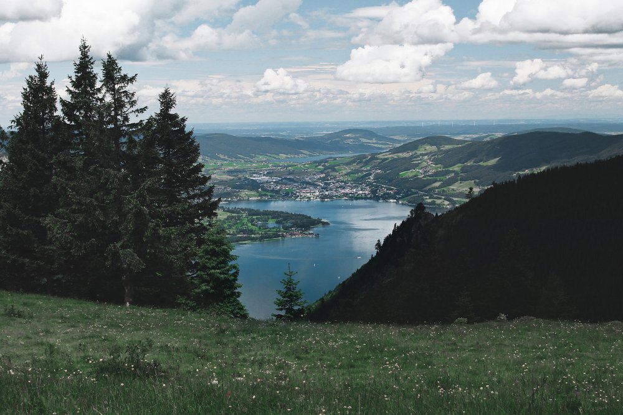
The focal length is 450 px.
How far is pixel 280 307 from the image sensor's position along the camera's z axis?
43562mm

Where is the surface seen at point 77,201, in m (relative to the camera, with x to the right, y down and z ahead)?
(-15.67, -0.38, 30.47)

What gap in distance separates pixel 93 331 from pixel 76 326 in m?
2.02

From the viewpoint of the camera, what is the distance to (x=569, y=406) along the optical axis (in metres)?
6.20

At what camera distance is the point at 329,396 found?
709 centimetres

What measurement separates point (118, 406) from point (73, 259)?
103ft

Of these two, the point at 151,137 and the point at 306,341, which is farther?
the point at 151,137

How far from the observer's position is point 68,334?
17.4m

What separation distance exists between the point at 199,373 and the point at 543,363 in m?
9.58

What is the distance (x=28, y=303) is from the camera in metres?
24.7

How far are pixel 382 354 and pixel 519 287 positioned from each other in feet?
175

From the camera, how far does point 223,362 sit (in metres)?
13.2

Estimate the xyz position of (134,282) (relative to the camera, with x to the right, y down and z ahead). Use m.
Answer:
(-13.46, 5.72, 34.53)

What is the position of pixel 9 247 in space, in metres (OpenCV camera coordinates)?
(-21.78, 2.87, 32.75)

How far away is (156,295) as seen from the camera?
35.3 meters

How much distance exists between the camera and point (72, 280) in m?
34.2

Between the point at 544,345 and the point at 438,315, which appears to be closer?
the point at 544,345

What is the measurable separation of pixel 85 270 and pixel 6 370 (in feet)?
92.2

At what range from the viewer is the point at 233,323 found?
23359 millimetres

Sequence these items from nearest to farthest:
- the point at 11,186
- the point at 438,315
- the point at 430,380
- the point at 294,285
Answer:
1. the point at 430,380
2. the point at 11,186
3. the point at 294,285
4. the point at 438,315

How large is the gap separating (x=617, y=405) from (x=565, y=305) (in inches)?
2045

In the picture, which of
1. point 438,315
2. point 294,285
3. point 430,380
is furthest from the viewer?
point 438,315

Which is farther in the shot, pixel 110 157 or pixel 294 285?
pixel 294 285
